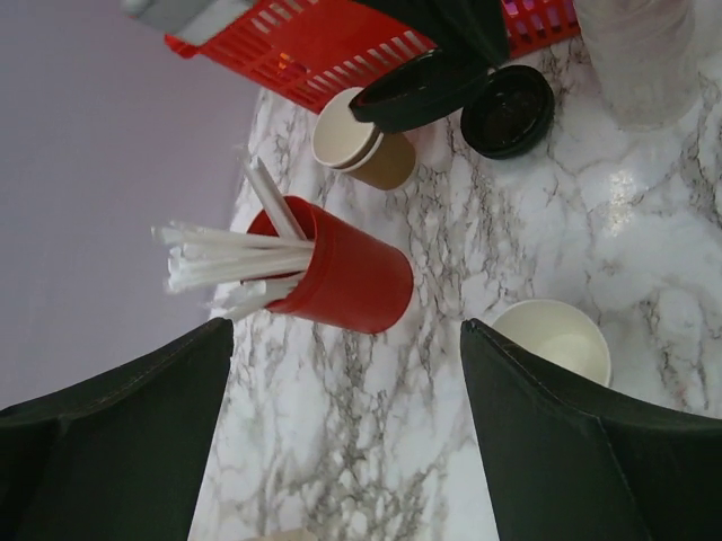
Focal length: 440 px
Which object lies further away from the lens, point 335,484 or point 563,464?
Of point 335,484 and point 563,464, the camera is farther from point 335,484.
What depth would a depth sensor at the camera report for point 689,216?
Along the camera's viewing axis, point 689,216 is 341 mm out.
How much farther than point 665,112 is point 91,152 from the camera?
How much farther point 91,152 is than point 665,112 from the camera: 229 mm.
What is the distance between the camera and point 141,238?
Looking through the camera, point 141,238 is about 632 mm away.
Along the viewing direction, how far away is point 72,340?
Relative to the camera, point 72,340 sits at a depth of 565 mm.
